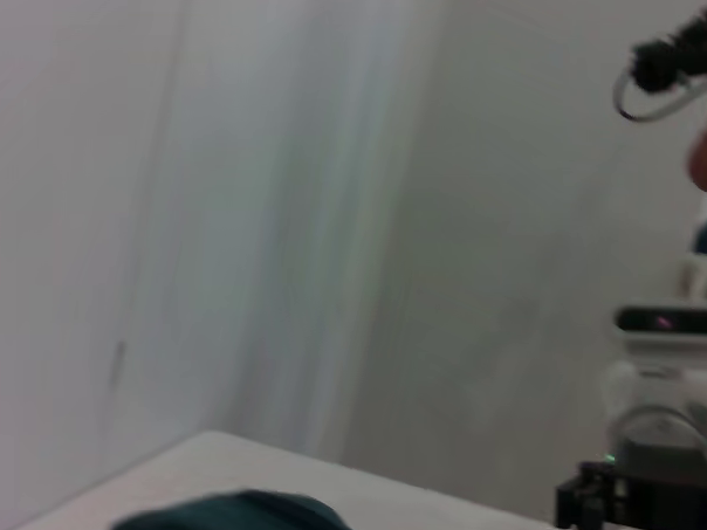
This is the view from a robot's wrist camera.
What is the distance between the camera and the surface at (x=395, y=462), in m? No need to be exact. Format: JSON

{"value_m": 1.7}

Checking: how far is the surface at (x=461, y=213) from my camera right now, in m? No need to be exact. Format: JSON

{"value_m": 1.6}

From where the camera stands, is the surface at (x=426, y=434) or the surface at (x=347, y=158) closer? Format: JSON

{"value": "surface at (x=347, y=158)"}

